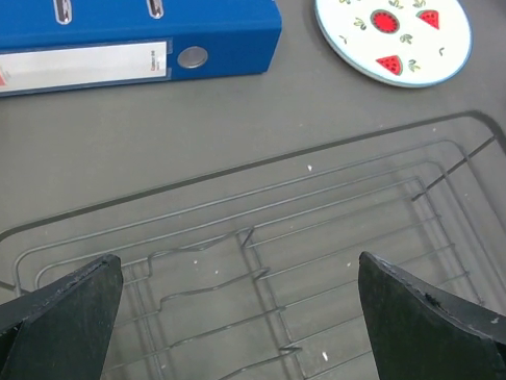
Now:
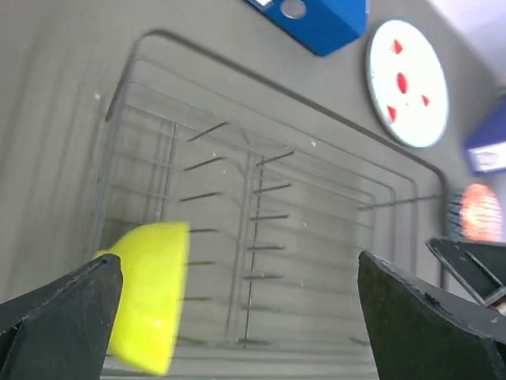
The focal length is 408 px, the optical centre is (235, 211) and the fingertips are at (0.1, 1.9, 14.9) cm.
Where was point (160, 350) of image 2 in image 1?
out of view
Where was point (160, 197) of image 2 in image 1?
[159, 349]
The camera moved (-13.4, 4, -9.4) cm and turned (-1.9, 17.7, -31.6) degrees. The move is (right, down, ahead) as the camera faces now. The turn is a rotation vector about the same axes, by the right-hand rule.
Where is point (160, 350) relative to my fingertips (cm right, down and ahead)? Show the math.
Match in image 1: out of view, so can't triangulate
Depth by eye ≈ 25.1 cm
Right of the camera = (x - centre x) * depth / focal length = (160 - 235) * 25.1 / 408 = -4.6 cm
Down from the camera = (y - centre y) * depth / focal length = (350 - 211) * 25.1 / 408 = 8.6 cm
From the fingertips = (right, down, depth) - fingertips = (-4.6, 8.6, 25.1) - (0.1, 1.9, 14.9) = (-4.7, 6.7, 10.2) cm
Would the fingertips close on that exact spot? no
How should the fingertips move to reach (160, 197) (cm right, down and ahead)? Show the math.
Match in image 1: (159, 349)
Lens distortion: small
Corrected for the turn = (159, 349) rotated by (1.9, -17.7, 31.6) degrees = (-46, 248)
Shift in x = -46 - 160 = -206 px
Pixels from centre = -46 - 235 = -281 px
Depth = (focal length * move right - pixels from centre * move ahead) / shift = (408 * (-13.4) - (-281) * (-9.4)) / (-206) = (-5467.2 - 2641.4) / (-206) = -8108.6 / (-206) = 39.4 cm
Right of the camera = (x - centre x) * depth / focal length = (160 - 235) * 39.4 / 408 = -7.2 cm
Down from the camera = (y - centre y) * depth / focal length = (197 - 211) * 39.4 / 408 = -1.4 cm
From the fingertips = (right, down, depth) - fingertips = (-7.2, -1.4, 39.4) - (0.1, 1.9, 14.9) = (-7.3, -3.3, 24.5) cm
Would the fingertips close on that exact spot? no
